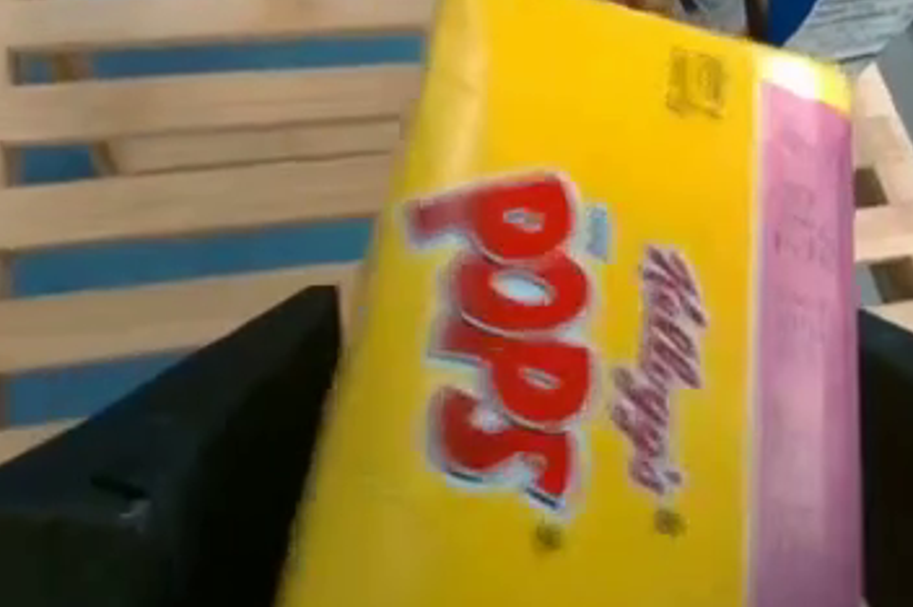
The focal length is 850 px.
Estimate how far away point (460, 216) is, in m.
0.071
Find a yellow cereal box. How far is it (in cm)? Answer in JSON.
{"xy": [587, 481], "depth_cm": 6.1}
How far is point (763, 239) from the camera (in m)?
0.072
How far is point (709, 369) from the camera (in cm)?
6.6
